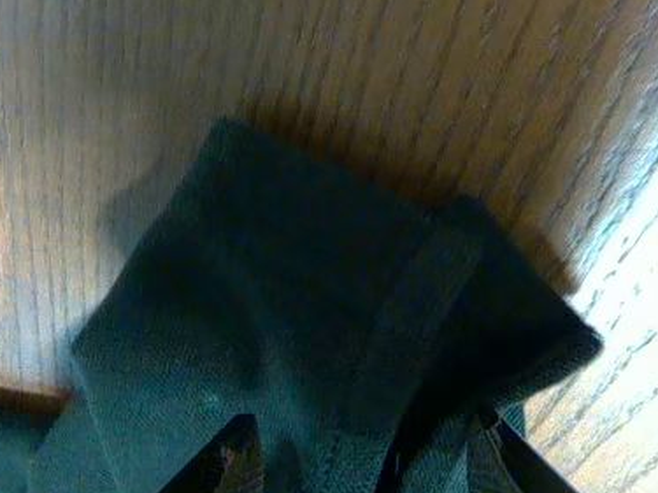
<question>Please estimate the fingertips' distance from the dark fabric at pixel <325, 307>. Measure in cm. Reply in plain English.</question>
<answer>Distance from the fingertips to the dark fabric at pixel <325, 307>: 2.6 cm.</answer>
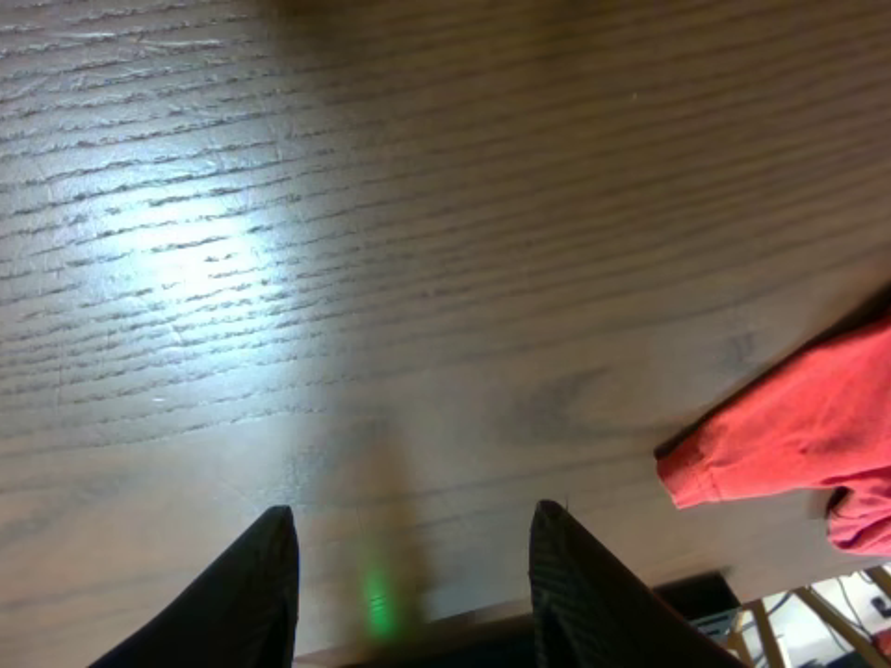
<question>Please estimate the fingertips' distance from the fabric at pixel <875, 418>. Measure in cm. Reply in plain English.</question>
<answer>Distance from the fingertips to the fabric at pixel <875, 418>: 23.5 cm.</answer>
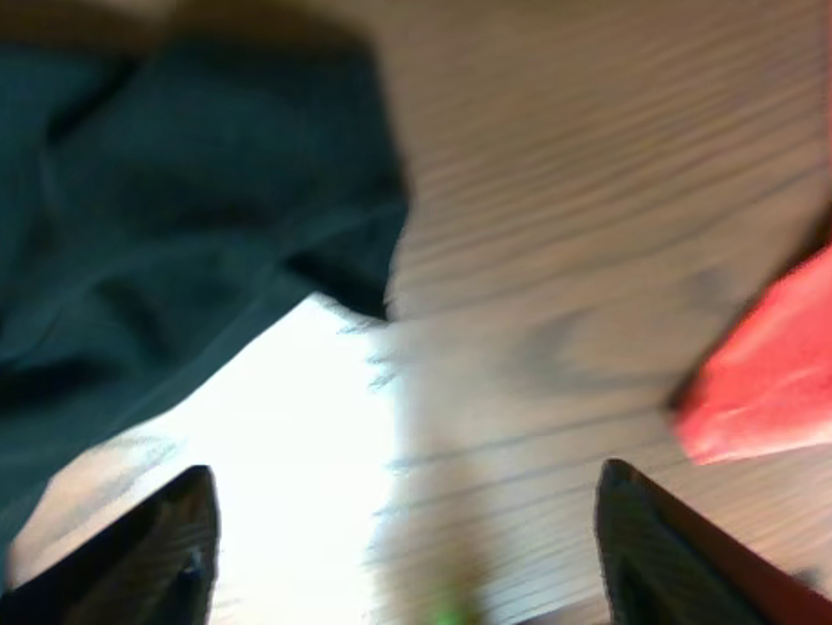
<question>Please estimate the fingertips' distance from the fabric at pixel <95, 208>. Measure in cm. Reply in plain English.</question>
<answer>Distance from the fingertips to the fabric at pixel <95, 208>: 15.6 cm.</answer>
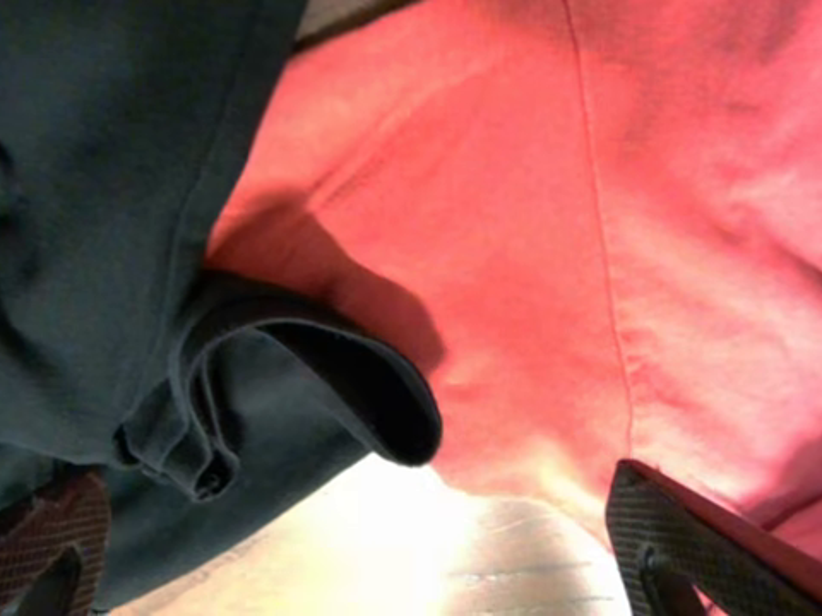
<question>Please estimate the fingertips' distance from the dark fabric at pixel <33, 127>. Measure in cm. Reply in plain English.</question>
<answer>Distance from the fingertips to the dark fabric at pixel <33, 127>: 13.8 cm.</answer>
